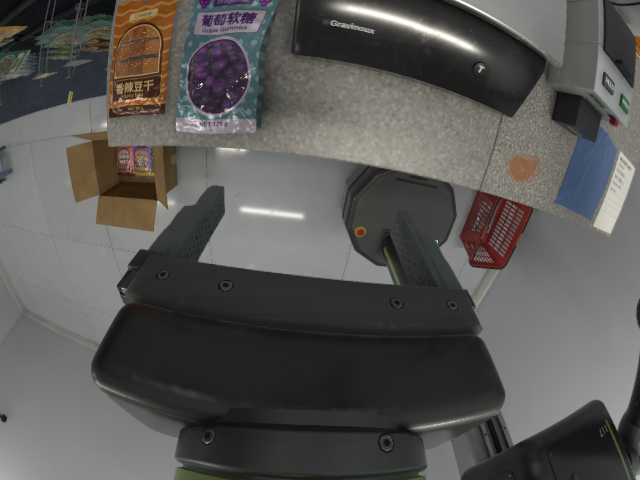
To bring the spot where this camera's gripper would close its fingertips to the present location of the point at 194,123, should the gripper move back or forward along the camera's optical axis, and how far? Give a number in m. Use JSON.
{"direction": "forward", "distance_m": 0.101}

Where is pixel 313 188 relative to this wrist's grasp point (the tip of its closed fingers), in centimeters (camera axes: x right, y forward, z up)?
(-2.6, 109.6, 23.4)

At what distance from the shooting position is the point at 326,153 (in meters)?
0.33

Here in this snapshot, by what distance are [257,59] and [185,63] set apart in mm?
88

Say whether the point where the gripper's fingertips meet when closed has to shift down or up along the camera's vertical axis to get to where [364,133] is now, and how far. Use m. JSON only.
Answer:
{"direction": "up", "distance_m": 0.119}

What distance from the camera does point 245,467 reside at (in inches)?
1.13

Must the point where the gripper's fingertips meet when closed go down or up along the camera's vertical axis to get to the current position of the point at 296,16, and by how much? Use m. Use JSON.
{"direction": "up", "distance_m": 0.202}

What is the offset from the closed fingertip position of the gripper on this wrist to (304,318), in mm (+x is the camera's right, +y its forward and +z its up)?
(2, -98, -39)

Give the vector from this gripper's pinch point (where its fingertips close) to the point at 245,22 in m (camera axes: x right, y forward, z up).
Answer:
(-0.077, 0.047, 0.224)

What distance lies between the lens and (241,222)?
1.34 m

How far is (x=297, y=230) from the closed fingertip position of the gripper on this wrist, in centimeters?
122.2

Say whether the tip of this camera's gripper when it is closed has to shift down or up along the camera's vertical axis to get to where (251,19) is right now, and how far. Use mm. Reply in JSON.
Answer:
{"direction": "up", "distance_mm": 228}

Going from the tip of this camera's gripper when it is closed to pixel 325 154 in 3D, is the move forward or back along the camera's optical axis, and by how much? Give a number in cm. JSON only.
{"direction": "forward", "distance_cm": 16.6}

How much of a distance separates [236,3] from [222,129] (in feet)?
0.53

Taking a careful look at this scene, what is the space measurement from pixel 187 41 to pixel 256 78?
0.346 feet

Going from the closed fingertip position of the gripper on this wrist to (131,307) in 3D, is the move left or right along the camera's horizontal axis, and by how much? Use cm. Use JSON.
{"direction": "left", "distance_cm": 4.4}

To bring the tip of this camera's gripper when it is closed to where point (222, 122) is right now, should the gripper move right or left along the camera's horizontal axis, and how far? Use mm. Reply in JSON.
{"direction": "left", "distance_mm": 107}

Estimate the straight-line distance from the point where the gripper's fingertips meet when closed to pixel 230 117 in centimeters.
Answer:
18.3

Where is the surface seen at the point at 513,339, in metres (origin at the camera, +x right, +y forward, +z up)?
(1.184, 1.198, -0.609)

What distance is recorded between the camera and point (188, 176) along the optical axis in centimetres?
119.9
